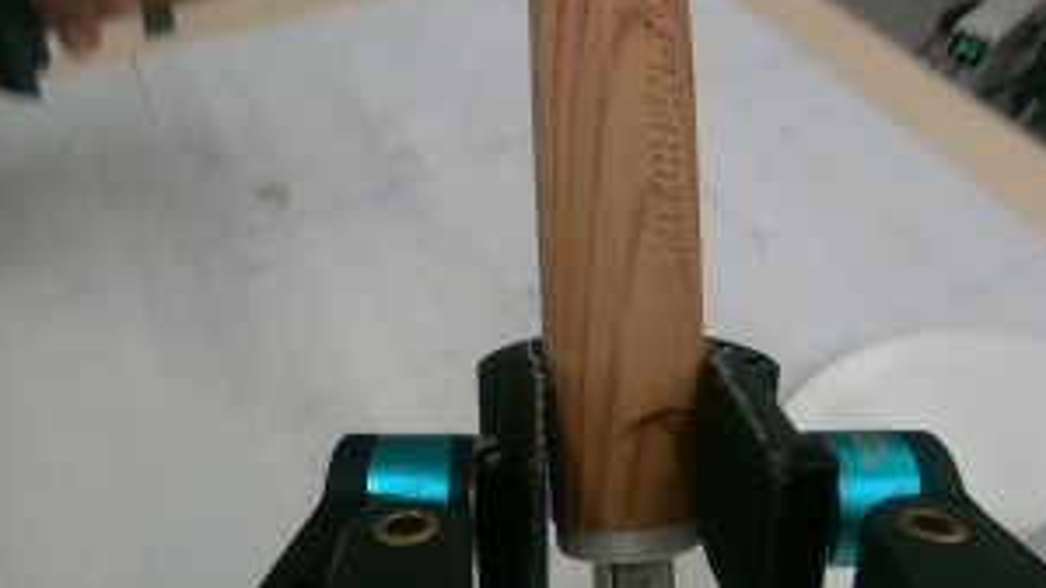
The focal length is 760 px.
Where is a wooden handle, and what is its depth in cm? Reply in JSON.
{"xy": [610, 26], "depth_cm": 8.2}
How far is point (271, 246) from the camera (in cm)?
37.9
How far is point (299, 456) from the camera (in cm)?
30.5
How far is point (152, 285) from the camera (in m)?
0.365
